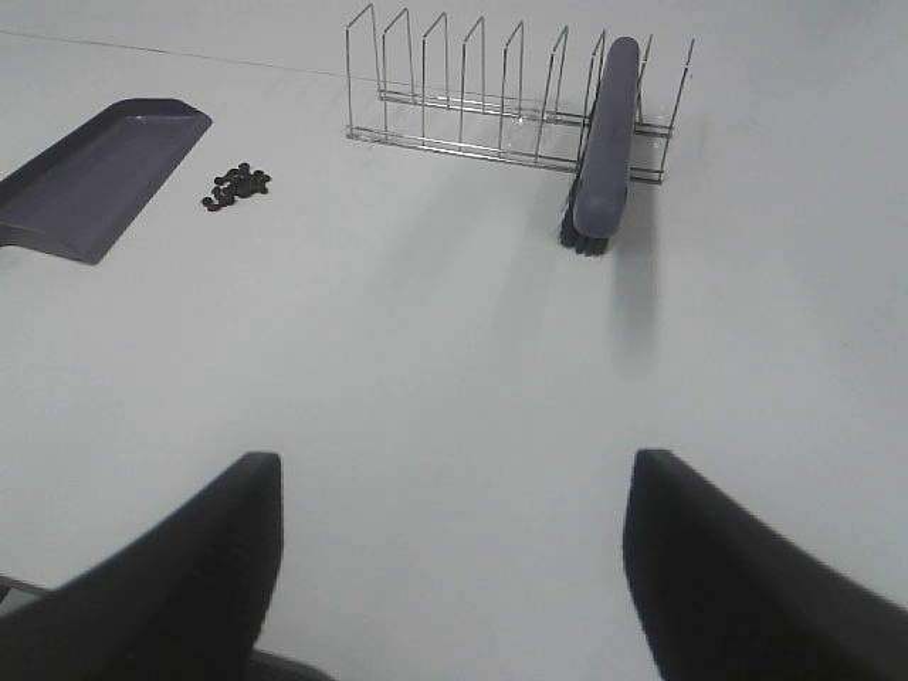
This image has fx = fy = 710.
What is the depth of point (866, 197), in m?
0.616
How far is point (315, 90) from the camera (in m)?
0.737
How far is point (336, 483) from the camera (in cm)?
41.3
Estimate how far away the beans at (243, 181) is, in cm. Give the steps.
True size ≈ 5.0 cm
Edges: (210, 193), (265, 174)
Size in pixels = √((265 − 210)² + (193 − 174)²) = 58 px
Distance = focal length × true size / size in pixels = 710 × 5.0 / 58 = 61.2 cm
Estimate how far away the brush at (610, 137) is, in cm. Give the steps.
True size ≈ 3.0 cm
Edges: (589, 134), (632, 142)
Size in pixels = √((632 − 589)² + (142 − 134)²) = 44 px
Distance = focal length × true size / size in pixels = 710 × 3.0 / 44 = 48.4 cm
